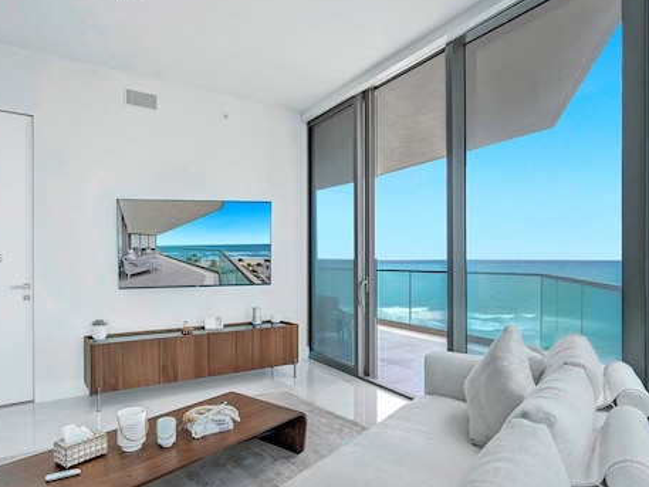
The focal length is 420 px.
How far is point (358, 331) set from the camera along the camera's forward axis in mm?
4352

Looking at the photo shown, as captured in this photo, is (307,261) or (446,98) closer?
(446,98)

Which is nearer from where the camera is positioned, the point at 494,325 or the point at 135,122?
the point at 494,325

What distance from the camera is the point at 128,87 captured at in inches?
153

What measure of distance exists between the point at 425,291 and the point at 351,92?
2.09 m

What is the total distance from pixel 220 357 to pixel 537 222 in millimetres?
2844

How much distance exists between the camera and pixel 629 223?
7.76 ft

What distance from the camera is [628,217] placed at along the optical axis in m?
2.37

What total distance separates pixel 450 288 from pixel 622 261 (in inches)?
44.2

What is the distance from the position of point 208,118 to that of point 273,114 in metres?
0.83

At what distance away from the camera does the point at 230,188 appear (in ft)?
14.9

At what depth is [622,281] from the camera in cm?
240

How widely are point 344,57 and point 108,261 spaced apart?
284cm

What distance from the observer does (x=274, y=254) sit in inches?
190

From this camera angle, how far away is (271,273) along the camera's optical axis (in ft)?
15.6

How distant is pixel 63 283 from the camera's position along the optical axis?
349 centimetres

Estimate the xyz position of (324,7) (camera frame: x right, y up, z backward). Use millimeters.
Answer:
(-17, 1655, -3056)

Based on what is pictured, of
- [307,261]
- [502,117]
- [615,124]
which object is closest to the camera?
[615,124]

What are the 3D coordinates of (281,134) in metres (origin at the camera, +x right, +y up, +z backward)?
(-0.52, 1.28, -4.97)

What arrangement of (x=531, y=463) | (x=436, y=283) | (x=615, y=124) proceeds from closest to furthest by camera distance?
(x=531, y=463) < (x=615, y=124) < (x=436, y=283)

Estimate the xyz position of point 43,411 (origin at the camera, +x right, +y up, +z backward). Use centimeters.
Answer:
(-229, -137, -314)

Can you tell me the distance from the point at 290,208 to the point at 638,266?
132 inches
